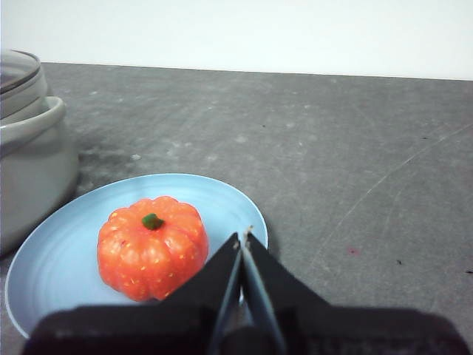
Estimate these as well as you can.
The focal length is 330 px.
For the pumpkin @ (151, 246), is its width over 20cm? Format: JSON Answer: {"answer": false}
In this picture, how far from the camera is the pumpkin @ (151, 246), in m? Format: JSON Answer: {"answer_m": 0.224}
